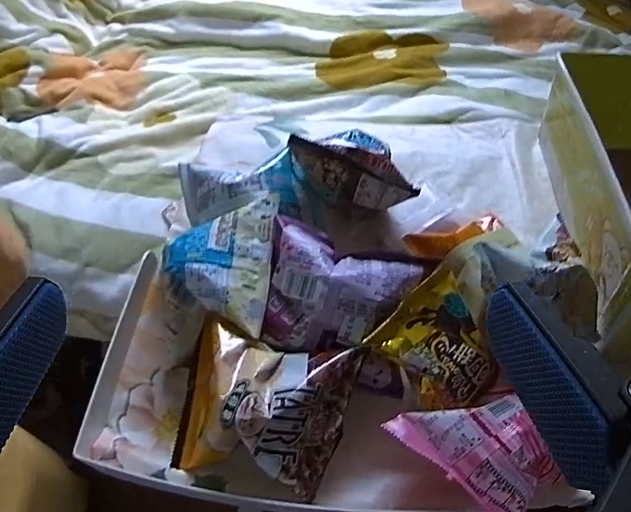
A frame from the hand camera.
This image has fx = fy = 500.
Which is the more faraway one, pixel column 473, row 458 or the purple bag at column 343, row 287?
Answer:
the purple bag at column 343, row 287
How far off is the purple bag at column 343, row 287 from the blue-and-white bag at column 222, row 270 (inches)? No need to be exact.
Answer:
4 inches
Which object lies further away from the lens, the blue-and-white bag at column 222, row 270 or pixel column 628, row 403?
Answer:
the blue-and-white bag at column 222, row 270
Straight-line distance, pixel column 32, row 213 to pixel column 130, row 32 (inches)? No need to be exact.
Answer:
22 inches
What's the distance to pixel column 175, row 14 from the camera position (inches)? No need to be exact.
Answer:
42 inches
For pixel column 130, row 32 and pixel column 196, row 412, which is farther from the camera?
Answer:
pixel column 130, row 32
